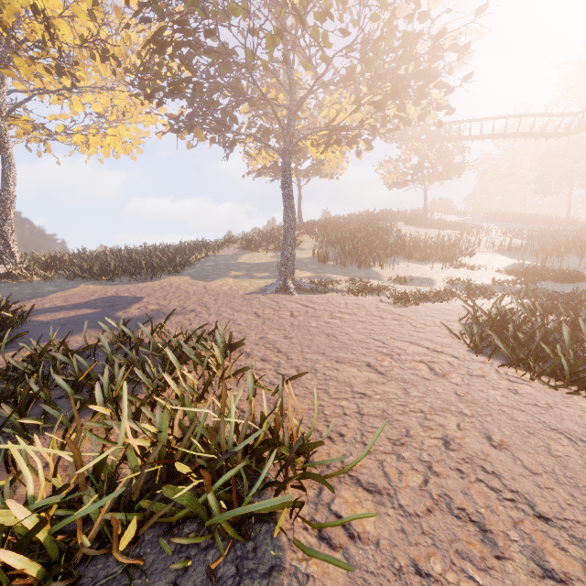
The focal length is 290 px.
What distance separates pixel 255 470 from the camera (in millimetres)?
3484

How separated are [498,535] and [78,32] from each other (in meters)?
23.6

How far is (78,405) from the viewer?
432cm

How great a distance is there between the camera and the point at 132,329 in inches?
342

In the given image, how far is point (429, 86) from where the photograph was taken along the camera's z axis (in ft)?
46.4

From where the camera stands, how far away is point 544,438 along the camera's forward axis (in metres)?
4.20

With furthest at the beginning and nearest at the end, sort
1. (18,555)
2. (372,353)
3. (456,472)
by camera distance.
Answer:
(372,353), (456,472), (18,555)

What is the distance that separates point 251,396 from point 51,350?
5218 mm

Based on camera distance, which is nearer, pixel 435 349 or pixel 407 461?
pixel 407 461

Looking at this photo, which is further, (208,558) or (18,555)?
(208,558)

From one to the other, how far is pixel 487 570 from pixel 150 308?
11.0 metres

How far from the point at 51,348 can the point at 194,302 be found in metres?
5.42

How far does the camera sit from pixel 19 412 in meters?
3.98

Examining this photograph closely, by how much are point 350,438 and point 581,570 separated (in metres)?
2.39

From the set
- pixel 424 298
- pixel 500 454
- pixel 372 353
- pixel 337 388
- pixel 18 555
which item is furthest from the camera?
pixel 424 298

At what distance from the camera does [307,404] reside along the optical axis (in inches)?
193

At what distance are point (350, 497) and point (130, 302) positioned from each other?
36.5ft

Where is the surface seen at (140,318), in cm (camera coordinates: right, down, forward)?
(-506, 84, 973)

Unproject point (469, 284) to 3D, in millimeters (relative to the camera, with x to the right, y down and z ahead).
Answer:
(8568, -423, 14242)

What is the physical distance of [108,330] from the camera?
7250mm

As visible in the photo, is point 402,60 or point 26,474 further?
point 402,60

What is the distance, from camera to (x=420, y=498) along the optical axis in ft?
10.7

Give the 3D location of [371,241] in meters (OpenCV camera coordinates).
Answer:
(6.61, -4.37, 24.73)
